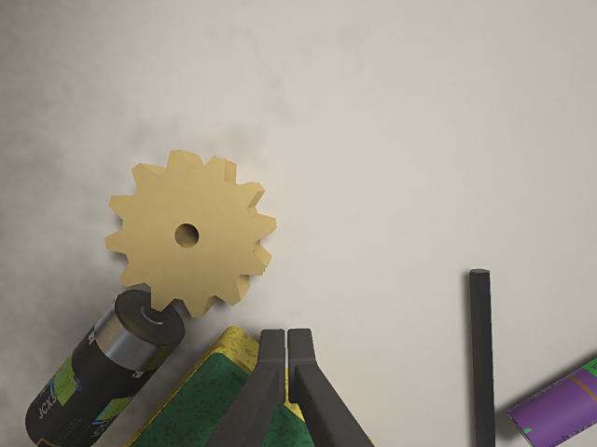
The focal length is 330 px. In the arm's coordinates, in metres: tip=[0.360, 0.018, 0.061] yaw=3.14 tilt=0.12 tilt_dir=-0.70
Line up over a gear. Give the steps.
Gear: at (173, 241)
Where the gripper would land: (291, 320)
Gap right in the image ≈ -0.036 m
Gap up in the image ≈ 0.032 m
Image right, in the arm's axes = (cos(yaw), sin(yaw)) = (cos(3.14), sin(3.14)) = (-1.000, 0.002)
Image up, in the arm's axes = (-sin(yaw), cos(yaw)) = (-0.002, -1.000)
Move = gap right × image right + gap up × image up = -0.036 × (-1.000, 0.002) + 0.032 × (-0.002, -1.000) = (0.036, -0.032) m
Goal = tip + move = (0.360, 0.018) + (0.036, -0.032) = (0.396, -0.014) m
Distance to move = √(0.036² + (-0.032)²) = 0.048 m
Lined up to begin with (within 0.02 m)? 0.048 ≥ 0.02, so no
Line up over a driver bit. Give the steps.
Driver bit: at (482, 357)
Where the gripper would land: (291, 320)
Gap right in the image ≈ 0.067 m
Gap up in the image ≈ -0.011 m
Image right, in the arm's axes = (cos(yaw), sin(yaw)) = (cos(3.14), sin(3.14)) = (-1.000, 0.002)
Image up, in the arm's axes = (-sin(yaw), cos(yaw)) = (-0.002, -1.000)
Move = gap right × image right + gap up × image up = 0.067 × (-1.000, 0.002) + (-0.011) × (-0.002, -1.000) = (-0.067, 0.011) m
Goal = tip + move = (0.360, 0.018) + (-0.067, 0.011) = (0.293, 0.029) m
Distance to move = √((-0.067)² + 0.011²) = 0.068 m
Lined up to begin with (within 0.02 m)? 0.068 ≥ 0.02, so no
